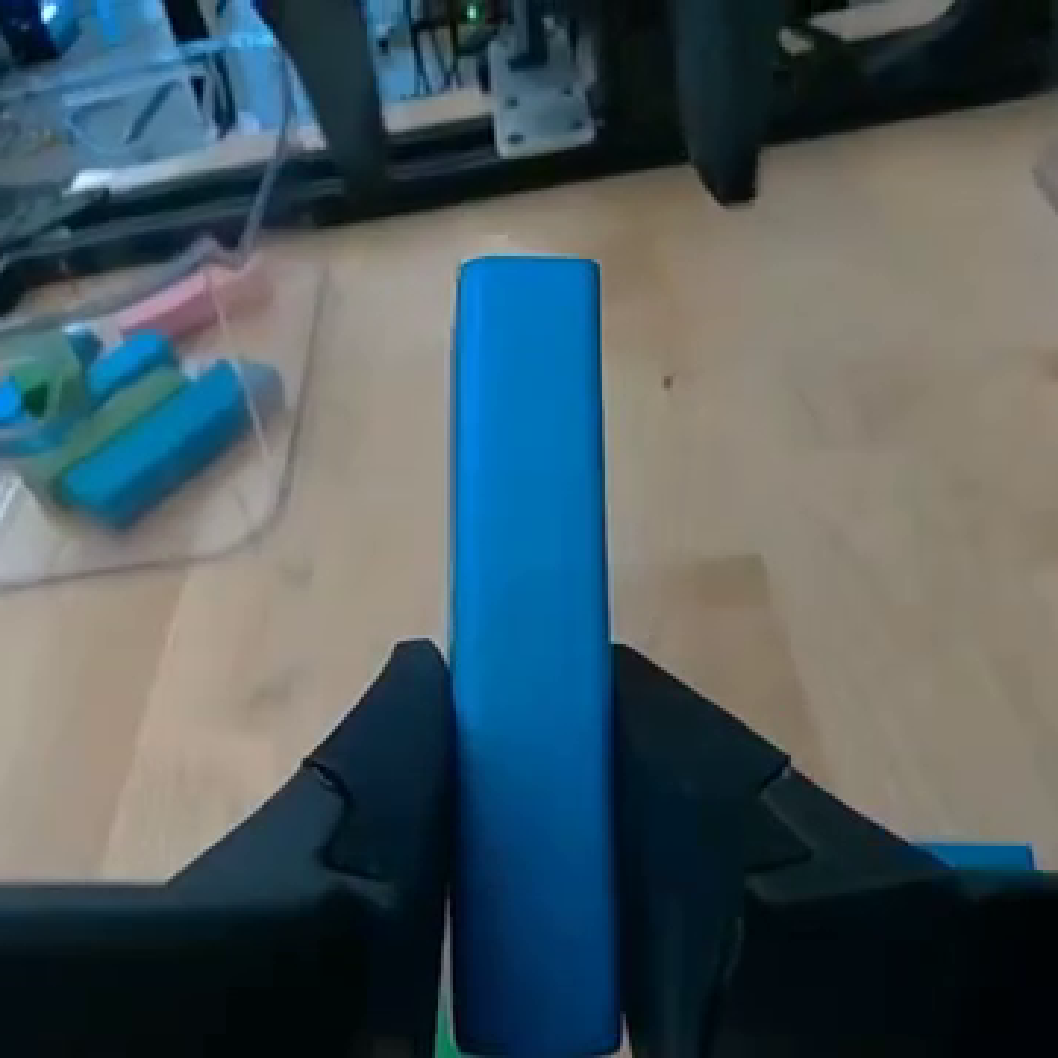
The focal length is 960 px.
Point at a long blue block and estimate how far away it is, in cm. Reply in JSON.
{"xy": [536, 891], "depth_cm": 8.2}
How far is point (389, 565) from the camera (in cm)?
31.4
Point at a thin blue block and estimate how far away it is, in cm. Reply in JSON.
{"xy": [195, 424], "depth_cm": 36.8}
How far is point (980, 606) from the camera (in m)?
0.254
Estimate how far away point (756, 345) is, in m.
0.359
